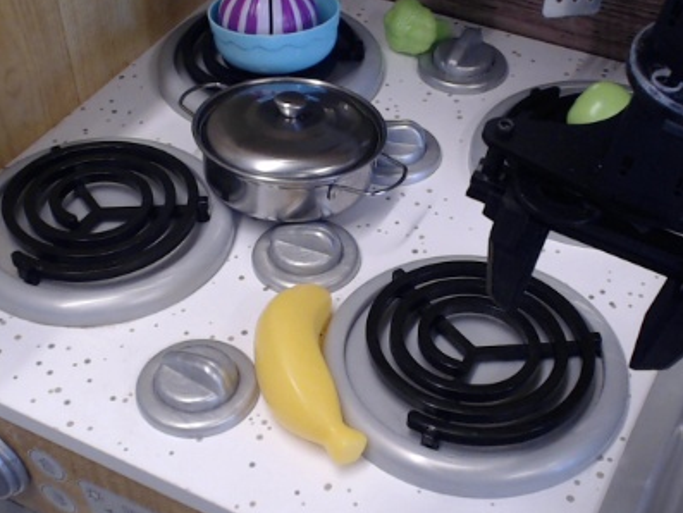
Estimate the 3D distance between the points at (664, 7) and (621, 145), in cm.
4.0
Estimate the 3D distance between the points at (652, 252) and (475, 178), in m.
0.059
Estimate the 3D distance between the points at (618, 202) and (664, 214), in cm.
1.4
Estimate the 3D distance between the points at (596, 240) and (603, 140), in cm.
3.1
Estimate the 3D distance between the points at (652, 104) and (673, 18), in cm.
2.2
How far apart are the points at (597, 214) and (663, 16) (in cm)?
7.4
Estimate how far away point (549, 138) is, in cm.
31.9
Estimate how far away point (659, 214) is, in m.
0.304
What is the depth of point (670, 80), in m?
0.271
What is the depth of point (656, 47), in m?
0.275
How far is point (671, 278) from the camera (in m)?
0.328
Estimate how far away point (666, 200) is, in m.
0.299
